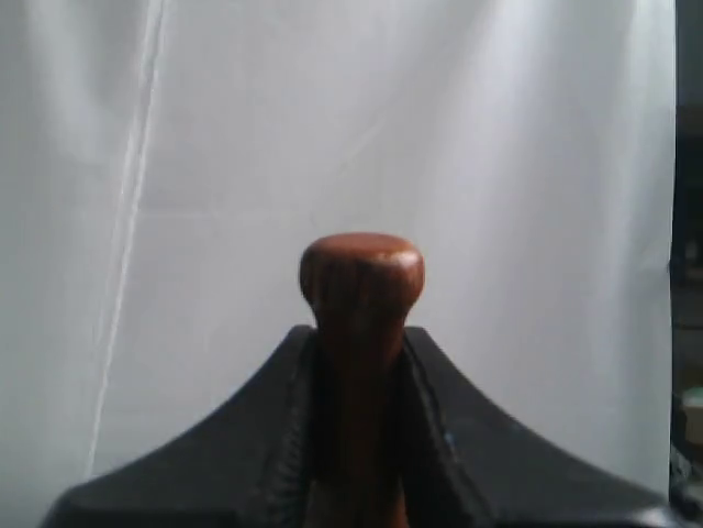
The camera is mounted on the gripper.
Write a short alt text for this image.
Reddish-brown knobbed object between dark gripper fingers

If you measured straight from the pestle seen at (x=361, y=276) to the surface at (x=397, y=286) with a ruler, what would you get? Use a full sentence.
The surface at (x=397, y=286) lies at a distance from the pestle seen at (x=361, y=276) of about 0.007 m.

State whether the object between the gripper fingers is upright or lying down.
Upright

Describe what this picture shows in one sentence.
A reddish-brown object with a rounded, flat-topped end, possibly a wooden pestle or handle, stands between two dark gripper fingers in front of a pale grey-white sheet.

